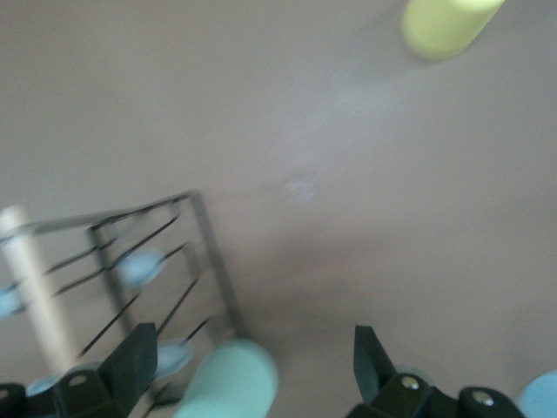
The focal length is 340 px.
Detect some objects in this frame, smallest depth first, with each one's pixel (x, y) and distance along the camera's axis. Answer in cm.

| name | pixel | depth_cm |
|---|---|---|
| white cylinder | [24, 261] | 20.1 |
| light blue round object | [140, 267] | 22.6 |
| light blue round object | [172, 356] | 23.1 |
| light blue round object | [10, 301] | 23.4 |
| light blue round object | [42, 385] | 23.9 |
| light blue round object | [239, 379] | 29.2 |
| black wire rack | [203, 259] | 38.3 |

